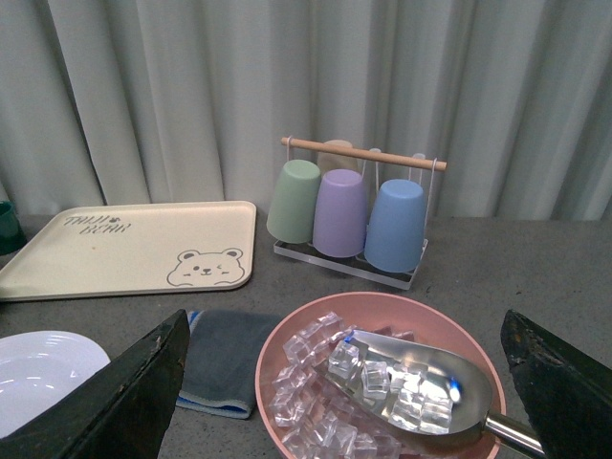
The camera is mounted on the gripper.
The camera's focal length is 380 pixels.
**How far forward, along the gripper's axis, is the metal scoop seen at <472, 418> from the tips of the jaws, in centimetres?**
Approximately 9.8 centimetres.

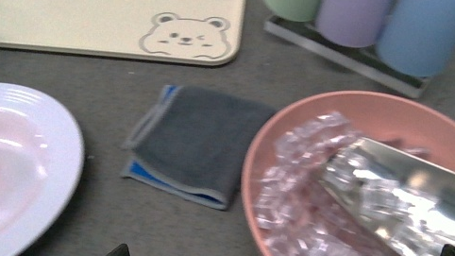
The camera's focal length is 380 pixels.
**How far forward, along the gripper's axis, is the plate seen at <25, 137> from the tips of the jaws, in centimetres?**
Approximately 26.5 centimetres.

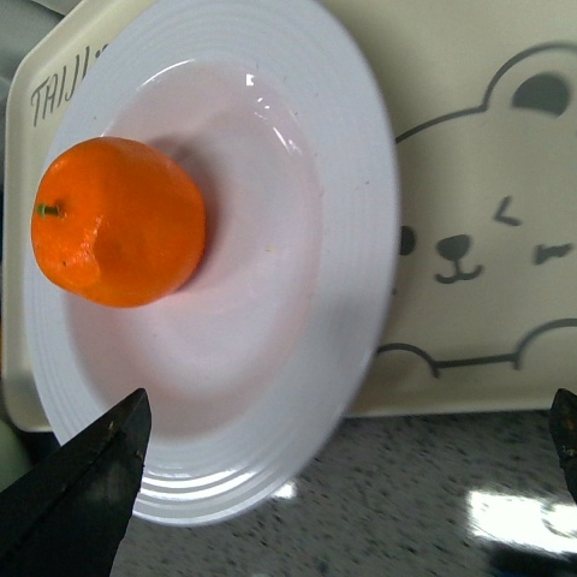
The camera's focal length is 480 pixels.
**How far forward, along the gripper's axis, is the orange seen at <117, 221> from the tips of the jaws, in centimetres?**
Approximately 9.3 centimetres.

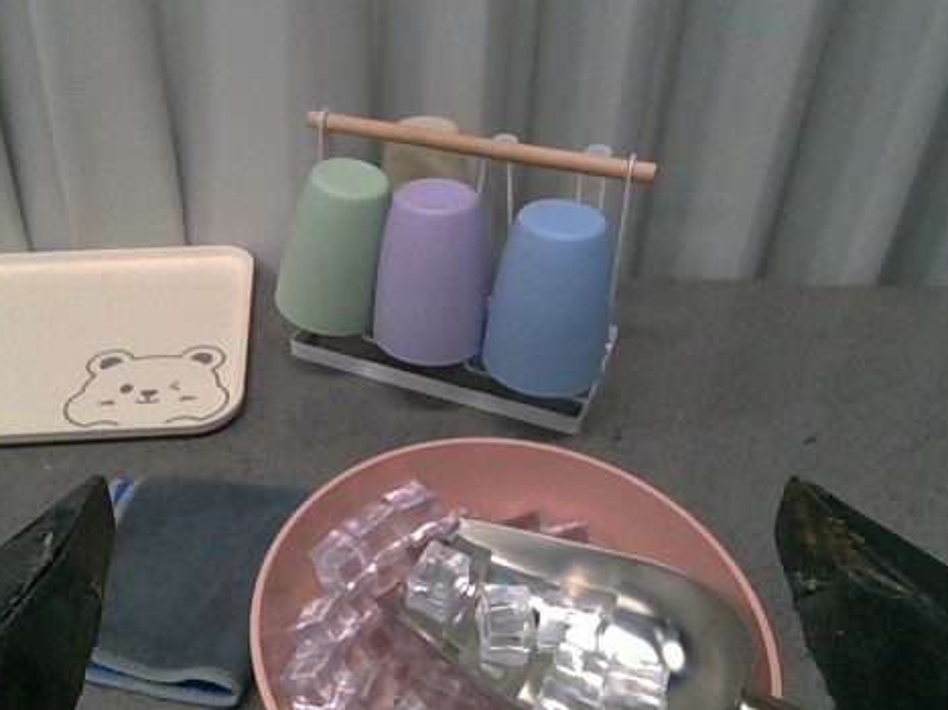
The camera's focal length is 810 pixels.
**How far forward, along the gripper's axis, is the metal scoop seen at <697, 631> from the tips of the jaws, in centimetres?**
Approximately 12.8 centimetres.

